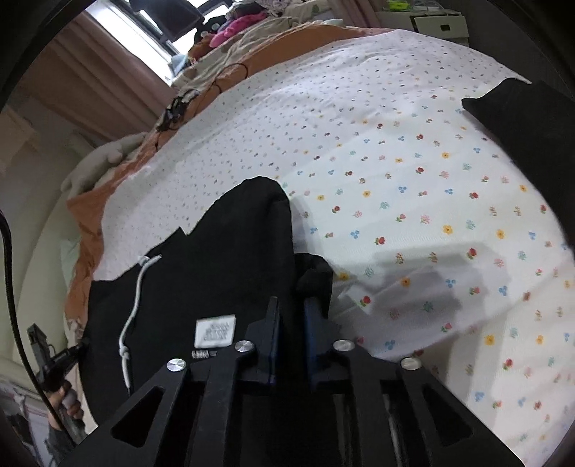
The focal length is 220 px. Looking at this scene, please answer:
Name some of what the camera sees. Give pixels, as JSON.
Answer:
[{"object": "white label", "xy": [215, 330]}, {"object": "black cable", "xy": [180, 107]}]

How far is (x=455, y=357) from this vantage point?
91 mm

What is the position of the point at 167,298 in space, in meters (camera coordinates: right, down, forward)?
(-0.128, 0.054, 0.202)

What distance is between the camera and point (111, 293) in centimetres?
27.5

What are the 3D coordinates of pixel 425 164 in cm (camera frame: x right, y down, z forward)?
(11.5, -7.0, 15.2)

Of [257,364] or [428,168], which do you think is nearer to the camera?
[257,364]

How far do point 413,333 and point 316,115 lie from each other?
0.290 m

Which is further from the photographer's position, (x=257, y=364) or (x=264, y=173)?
(x=264, y=173)

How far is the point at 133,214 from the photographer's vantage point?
58.3 cm

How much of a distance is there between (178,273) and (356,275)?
0.178 metres

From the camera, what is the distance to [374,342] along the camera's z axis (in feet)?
0.407

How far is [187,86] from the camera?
0.834 metres

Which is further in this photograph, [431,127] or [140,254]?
[140,254]

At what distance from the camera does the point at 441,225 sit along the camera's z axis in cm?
12.9

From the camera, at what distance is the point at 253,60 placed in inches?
17.68

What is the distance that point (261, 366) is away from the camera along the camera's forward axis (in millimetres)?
71

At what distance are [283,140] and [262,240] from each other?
0.611 feet

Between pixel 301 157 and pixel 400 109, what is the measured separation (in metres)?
0.133
